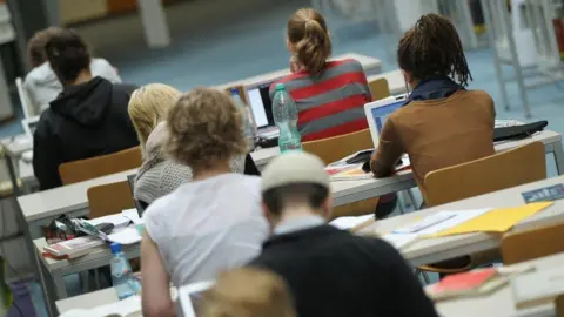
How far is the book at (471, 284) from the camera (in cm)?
623.3
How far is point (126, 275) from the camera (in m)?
8.64
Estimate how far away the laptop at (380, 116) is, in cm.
1029.0
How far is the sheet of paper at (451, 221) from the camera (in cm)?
773.3
